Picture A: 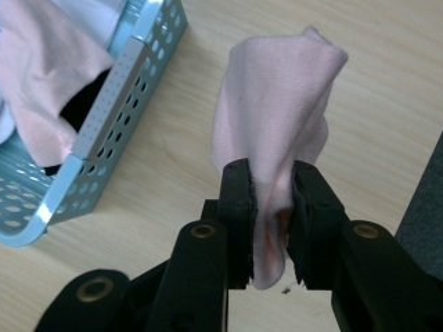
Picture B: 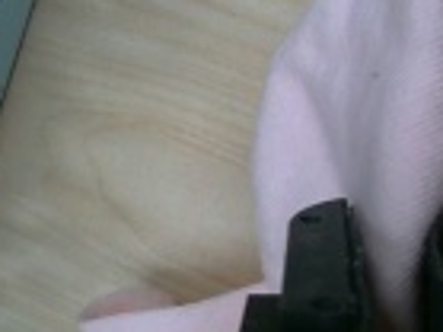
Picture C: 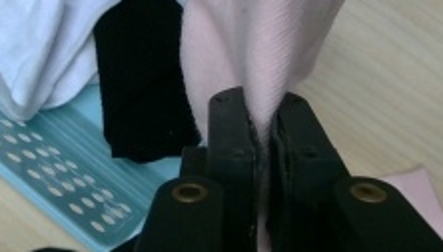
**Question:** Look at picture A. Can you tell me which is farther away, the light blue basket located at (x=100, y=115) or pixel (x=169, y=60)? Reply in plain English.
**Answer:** For the light blue basket located at (x=100, y=115) versus pixel (x=169, y=60), the deeper object is pixel (x=169, y=60).

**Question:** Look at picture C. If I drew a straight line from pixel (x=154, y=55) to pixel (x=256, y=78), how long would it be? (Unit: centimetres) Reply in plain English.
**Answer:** The straight-line distance between pixel (x=154, y=55) and pixel (x=256, y=78) is 19.6 cm.

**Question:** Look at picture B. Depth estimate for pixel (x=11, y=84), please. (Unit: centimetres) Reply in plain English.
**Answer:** Pixel (x=11, y=84) appears at a camera distance of 19.0 cm.

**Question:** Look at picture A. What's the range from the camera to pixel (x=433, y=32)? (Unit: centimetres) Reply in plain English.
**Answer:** The estimated depth of pixel (x=433, y=32) from the camera is 24.7 cm.

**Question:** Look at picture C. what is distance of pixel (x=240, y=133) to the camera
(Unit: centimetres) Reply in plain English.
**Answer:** From the look of it, pixel (x=240, y=133) is 8.7 cm from the camera.

